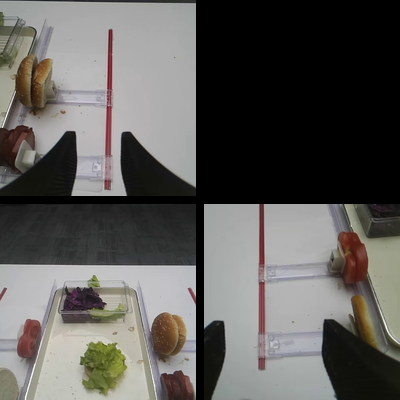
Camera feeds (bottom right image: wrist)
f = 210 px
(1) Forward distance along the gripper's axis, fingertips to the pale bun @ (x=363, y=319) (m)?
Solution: ~0.120 metres.
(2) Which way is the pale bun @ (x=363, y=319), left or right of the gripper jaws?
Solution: Right.
